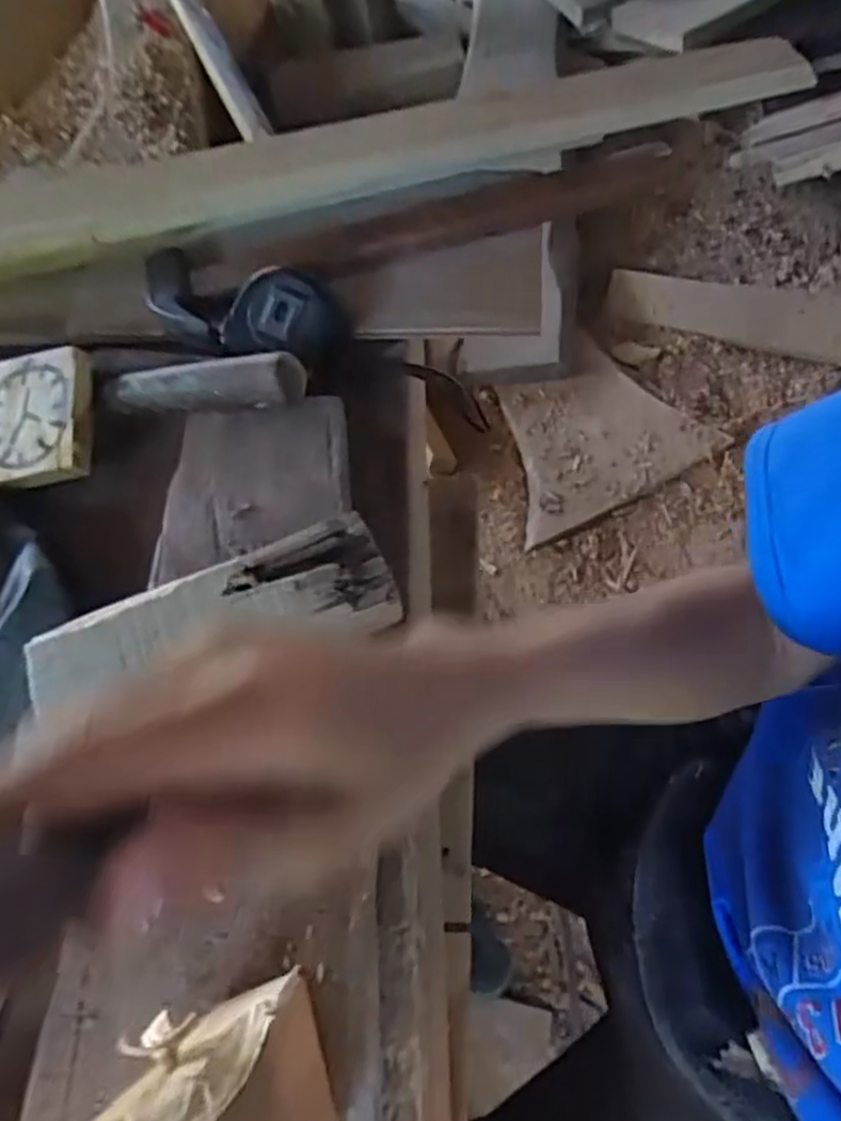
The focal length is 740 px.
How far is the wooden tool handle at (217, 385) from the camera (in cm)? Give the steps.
Edges: (102, 397), (308, 375)
Actual size: about 11.9 cm
Size in the image = sqrt((308 - 102)^2 + (397 - 375)^2) = 207 px
Depth = focal length * actual size / size in the image = 740 * 11.9 / 207 = 42.5 cm
